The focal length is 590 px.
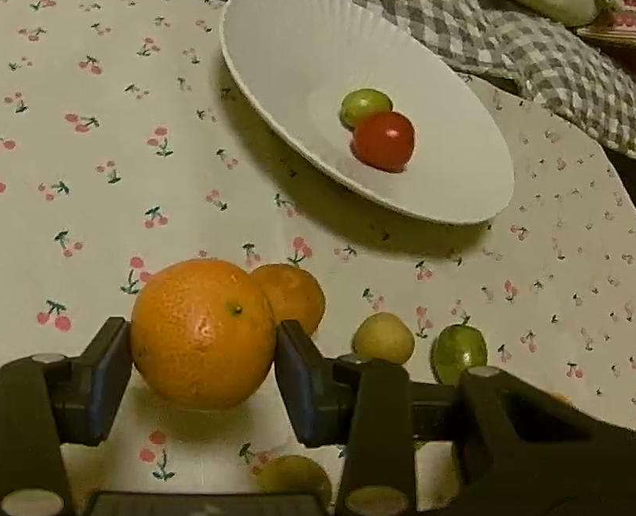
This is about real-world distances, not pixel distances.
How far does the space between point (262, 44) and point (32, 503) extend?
1.074ft

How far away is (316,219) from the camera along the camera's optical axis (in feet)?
1.024

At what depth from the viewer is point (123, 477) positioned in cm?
18.7

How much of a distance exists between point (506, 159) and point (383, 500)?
350mm

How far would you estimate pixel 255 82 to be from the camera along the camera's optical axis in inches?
12.50

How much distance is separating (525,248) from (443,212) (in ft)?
0.389

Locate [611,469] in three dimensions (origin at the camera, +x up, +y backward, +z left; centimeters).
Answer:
(-2.9, -6.9, -4.1)

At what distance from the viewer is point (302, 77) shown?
0.373m

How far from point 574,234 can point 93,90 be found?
384 millimetres

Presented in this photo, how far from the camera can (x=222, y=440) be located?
0.703 ft

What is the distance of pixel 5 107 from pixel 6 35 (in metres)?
0.062

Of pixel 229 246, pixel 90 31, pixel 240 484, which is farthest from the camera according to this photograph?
pixel 90 31

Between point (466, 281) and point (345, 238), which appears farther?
point (466, 281)

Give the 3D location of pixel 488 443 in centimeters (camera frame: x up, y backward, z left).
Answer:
(-2.7, -8.0, -2.5)

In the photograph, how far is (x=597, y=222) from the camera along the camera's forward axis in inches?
19.34

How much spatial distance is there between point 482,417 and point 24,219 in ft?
0.673

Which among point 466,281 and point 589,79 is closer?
point 466,281

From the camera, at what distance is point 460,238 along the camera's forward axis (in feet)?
1.209

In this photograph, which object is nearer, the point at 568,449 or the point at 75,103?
the point at 568,449

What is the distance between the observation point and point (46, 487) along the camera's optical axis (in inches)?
2.51

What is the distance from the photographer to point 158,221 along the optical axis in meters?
0.259

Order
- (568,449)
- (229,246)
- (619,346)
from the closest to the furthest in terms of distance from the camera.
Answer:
(568,449) < (229,246) < (619,346)

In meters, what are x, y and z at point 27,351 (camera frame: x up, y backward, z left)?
(-0.037, -0.195, 0.104)
